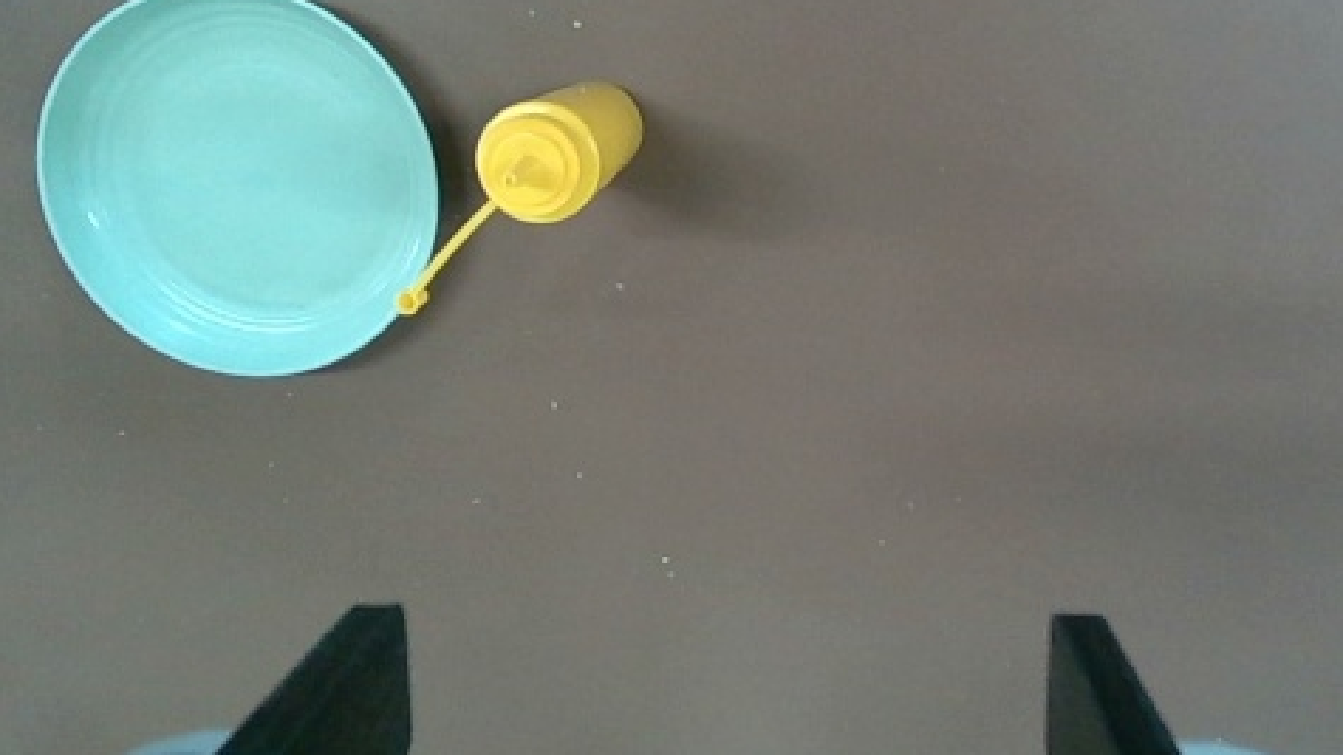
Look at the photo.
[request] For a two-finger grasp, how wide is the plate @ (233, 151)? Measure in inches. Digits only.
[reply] 7.6
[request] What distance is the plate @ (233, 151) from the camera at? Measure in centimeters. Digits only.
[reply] 55.5
